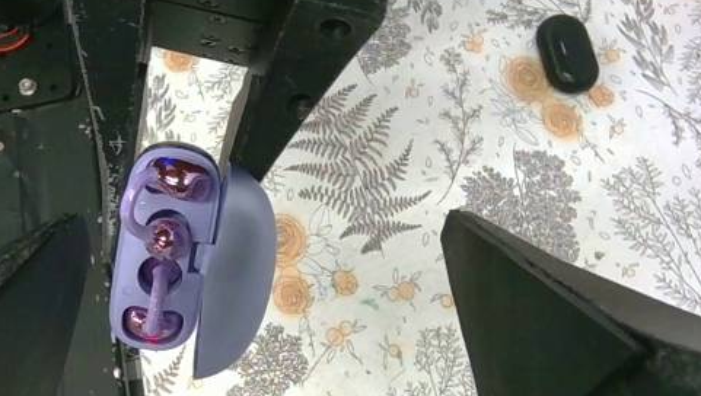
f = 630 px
From the lens, point (381, 286) is about 0.471 m away.
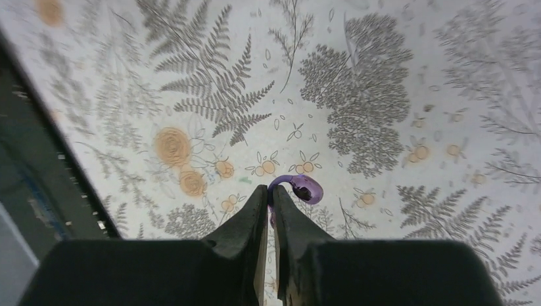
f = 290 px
From the lens, point (335, 109) is about 0.242 m away.
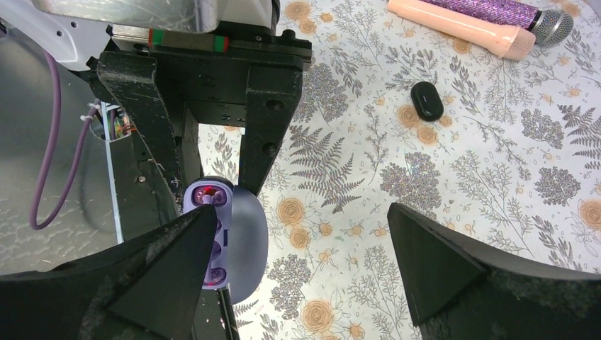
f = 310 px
From the lens, point (96, 279) is about 0.065 m away.
